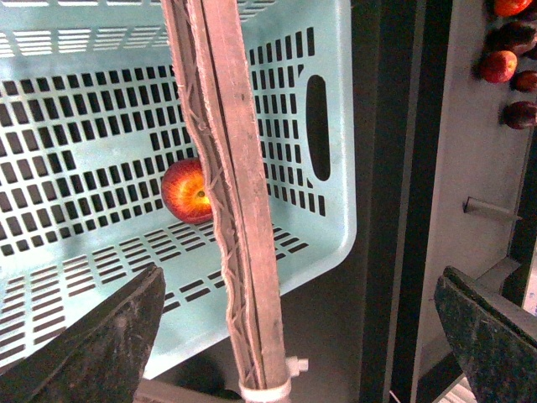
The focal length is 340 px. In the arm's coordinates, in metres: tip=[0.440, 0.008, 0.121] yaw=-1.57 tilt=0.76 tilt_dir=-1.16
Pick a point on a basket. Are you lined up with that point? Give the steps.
Basket: at (94, 132)
Where the gripper would land if lowered straight down: (61, 156)
Error right in the picture ~ 0.033 m
Error up in the picture ~ 0.025 m
Picture right, in the arm's axes = (cos(yaw), sin(yaw)) = (cos(-1.57), sin(-1.57)) = (0.001, -1.000)
Picture up, in the arm's axes = (-sin(yaw), cos(yaw)) = (1.000, 0.001)
Move = error right * picture right + error up * picture up = 0.033 * (0.001, -1.000) + 0.025 * (1.000, 0.001) = (0.025, -0.033) m
Goal = tip + move = (0.440, 0.008) + (0.025, -0.033) = (0.465, -0.025) m
Length of the move = sqrt(0.025**2 + (-0.033)**2) = 0.041 m
Lined up (within 0.02 m)? 0.041 >= 0.02, so no
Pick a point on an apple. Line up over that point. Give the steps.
Apple: at (185, 199)
Where the gripper would land if lowered straight down: (61, 156)
Error right in the picture ~ 0.113 m
Error up in the picture ~ -0.051 m
Picture right, in the arm's axes = (cos(yaw), sin(yaw)) = (cos(-1.57), sin(-1.57)) = (0.001, -1.000)
Picture up, in the arm's axes = (-sin(yaw), cos(yaw)) = (1.000, 0.001)
Move = error right * picture right + error up * picture up = 0.113 * (0.001, -1.000) + (-0.051) * (1.000, 0.001) = (-0.051, -0.113) m
Goal = tip + move = (0.440, 0.008) + (-0.051, -0.113) = (0.389, -0.105) m
Length of the move = sqrt((-0.051)**2 + (-0.113)**2) = 0.124 m
Lined up before the move (within 0.02 m)? 0.124 >= 0.02, so no
